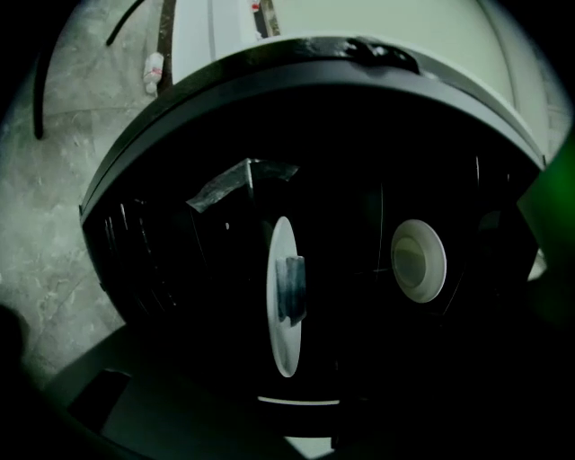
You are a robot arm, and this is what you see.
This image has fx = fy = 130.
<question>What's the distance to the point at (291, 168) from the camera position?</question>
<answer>11.9 cm</answer>
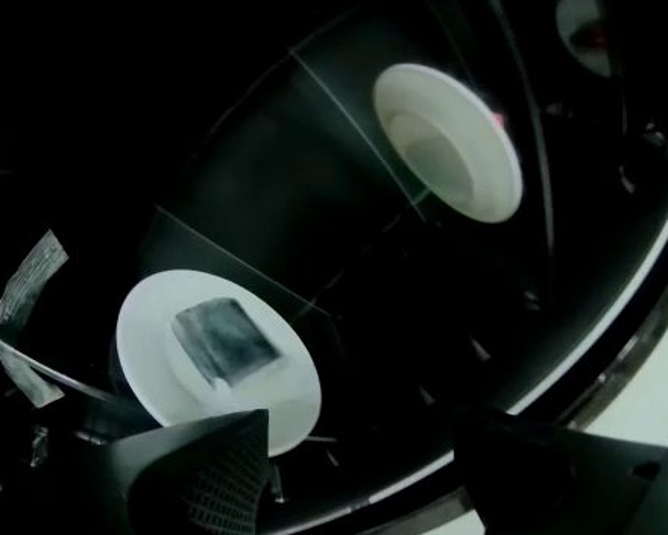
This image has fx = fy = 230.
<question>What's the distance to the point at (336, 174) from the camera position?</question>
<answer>27.6 cm</answer>
